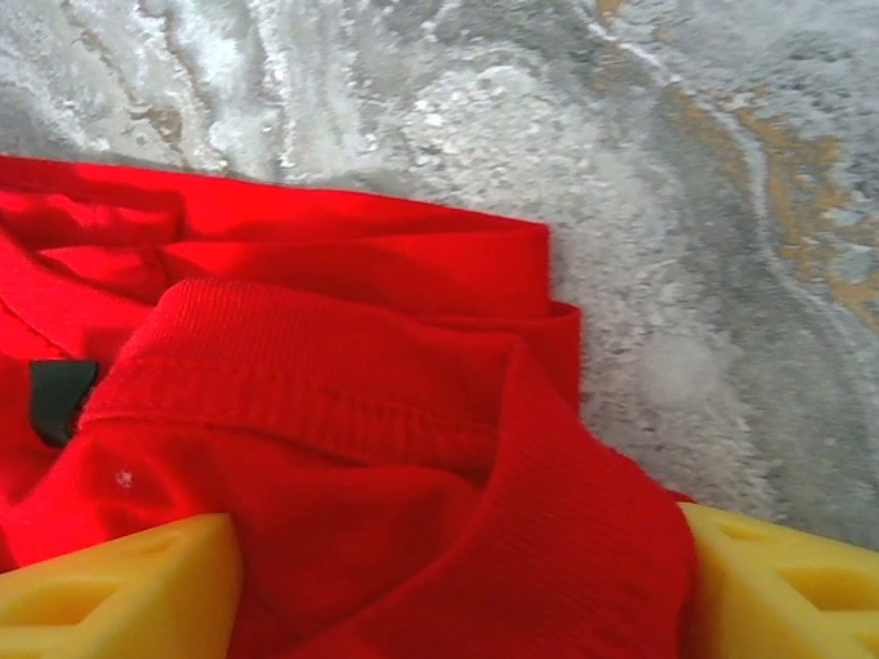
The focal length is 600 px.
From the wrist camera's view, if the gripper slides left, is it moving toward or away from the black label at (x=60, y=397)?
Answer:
toward
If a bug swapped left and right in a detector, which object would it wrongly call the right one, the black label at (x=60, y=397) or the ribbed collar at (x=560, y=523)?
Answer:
the black label
